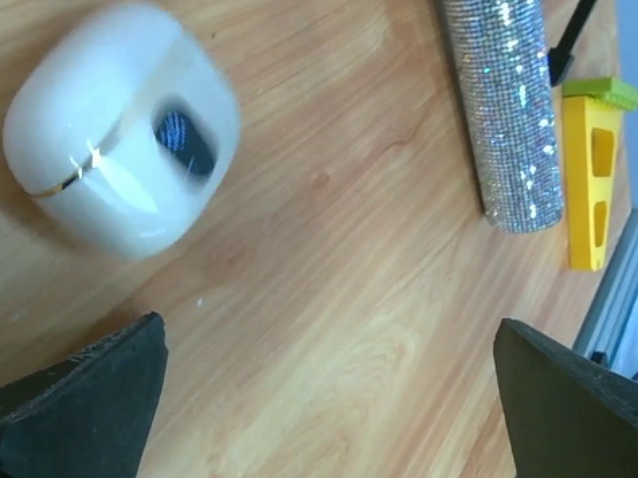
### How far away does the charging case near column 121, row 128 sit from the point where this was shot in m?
0.115 m

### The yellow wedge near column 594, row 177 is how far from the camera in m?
0.411 m

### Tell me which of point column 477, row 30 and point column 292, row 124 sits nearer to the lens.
point column 292, row 124

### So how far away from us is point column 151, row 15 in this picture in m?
0.124 m

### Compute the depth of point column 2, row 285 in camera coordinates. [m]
0.125 m

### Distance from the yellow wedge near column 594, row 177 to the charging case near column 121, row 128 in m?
0.379 m

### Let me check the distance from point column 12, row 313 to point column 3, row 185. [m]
0.027 m

